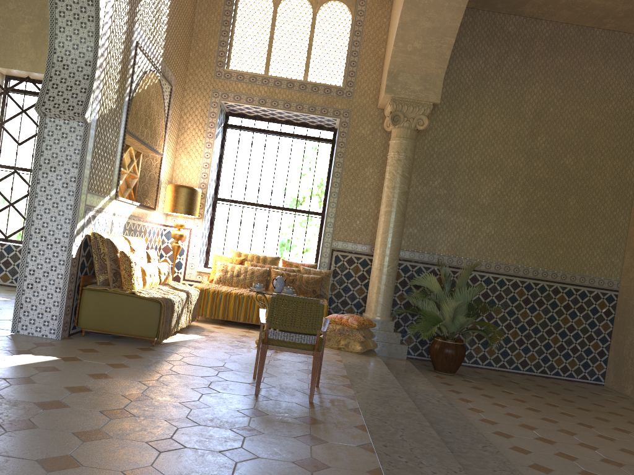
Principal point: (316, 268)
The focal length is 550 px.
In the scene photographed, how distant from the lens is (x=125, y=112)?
9.13 m

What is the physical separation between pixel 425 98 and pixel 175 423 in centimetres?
916

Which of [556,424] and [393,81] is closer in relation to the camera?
[556,424]

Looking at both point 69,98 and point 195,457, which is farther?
point 69,98

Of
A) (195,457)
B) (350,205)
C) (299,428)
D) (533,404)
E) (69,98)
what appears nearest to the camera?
(195,457)

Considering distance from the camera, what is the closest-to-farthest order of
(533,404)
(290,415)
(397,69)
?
(290,415), (533,404), (397,69)

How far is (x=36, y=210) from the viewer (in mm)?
7740

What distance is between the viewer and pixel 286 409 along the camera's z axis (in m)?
5.97

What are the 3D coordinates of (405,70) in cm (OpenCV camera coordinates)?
(189, -420, 1166)

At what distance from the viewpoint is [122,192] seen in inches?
405

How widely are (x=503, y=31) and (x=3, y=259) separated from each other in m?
12.8

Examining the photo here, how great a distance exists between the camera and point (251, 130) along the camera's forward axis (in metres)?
13.7

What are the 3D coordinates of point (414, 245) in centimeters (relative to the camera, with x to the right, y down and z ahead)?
(230, -52, 1290)

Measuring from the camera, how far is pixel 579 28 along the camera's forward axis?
42.3ft

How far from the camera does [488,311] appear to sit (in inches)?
476

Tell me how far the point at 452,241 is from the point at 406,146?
2574 mm

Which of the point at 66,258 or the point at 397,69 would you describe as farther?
the point at 397,69

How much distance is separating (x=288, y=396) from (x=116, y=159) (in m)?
5.10

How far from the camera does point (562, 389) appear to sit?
11846 millimetres

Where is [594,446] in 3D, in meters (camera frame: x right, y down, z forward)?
(3.87, 2.49, 7.64)

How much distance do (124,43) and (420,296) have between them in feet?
23.2

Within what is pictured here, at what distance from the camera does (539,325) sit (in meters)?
13.0

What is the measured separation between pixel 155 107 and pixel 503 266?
848 centimetres
